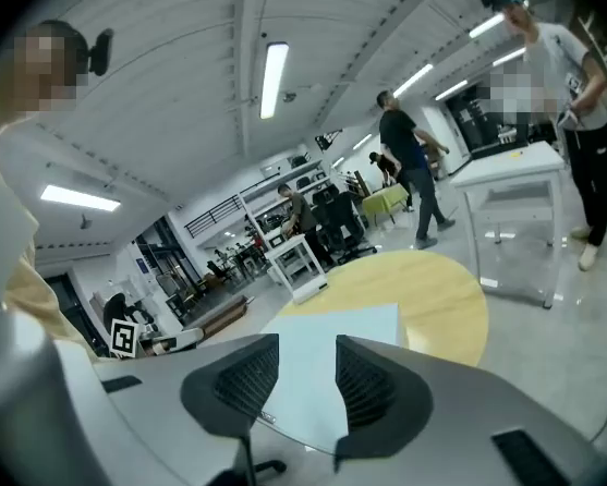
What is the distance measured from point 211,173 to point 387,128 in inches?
132.90

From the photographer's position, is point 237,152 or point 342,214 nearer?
point 342,214

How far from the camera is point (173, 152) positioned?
2065 mm

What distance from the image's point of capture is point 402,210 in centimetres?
353.5

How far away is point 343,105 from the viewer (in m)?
3.158

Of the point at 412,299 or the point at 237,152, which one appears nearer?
the point at 412,299

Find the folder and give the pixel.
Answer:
[334, 326]

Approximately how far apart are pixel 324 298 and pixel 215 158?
362.4 centimetres

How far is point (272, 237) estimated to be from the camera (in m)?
2.490

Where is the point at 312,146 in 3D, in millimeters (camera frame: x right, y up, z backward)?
(196, 2327, -3693)

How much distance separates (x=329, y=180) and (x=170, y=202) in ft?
11.632

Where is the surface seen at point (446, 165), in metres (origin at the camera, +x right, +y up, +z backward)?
(4.278, 2.455, -3.806)

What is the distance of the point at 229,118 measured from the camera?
2.157m

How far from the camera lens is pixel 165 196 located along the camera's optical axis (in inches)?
111.92

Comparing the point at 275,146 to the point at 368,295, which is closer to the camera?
the point at 368,295

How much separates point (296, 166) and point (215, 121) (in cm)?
170.4

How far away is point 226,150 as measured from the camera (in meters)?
2.964

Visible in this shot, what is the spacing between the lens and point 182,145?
6.783 feet
